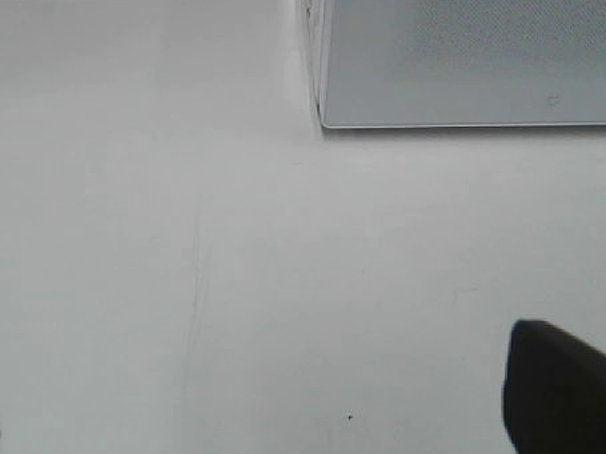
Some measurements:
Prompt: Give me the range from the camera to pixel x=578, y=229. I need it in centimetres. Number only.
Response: 47.2

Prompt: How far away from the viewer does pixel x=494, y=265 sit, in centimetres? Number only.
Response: 45.0

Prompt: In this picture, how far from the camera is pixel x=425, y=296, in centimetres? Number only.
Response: 43.3

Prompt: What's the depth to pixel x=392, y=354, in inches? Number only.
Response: 15.9

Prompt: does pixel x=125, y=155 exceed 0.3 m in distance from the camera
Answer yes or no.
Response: Yes

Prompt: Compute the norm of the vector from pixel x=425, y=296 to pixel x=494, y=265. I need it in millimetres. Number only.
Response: 55

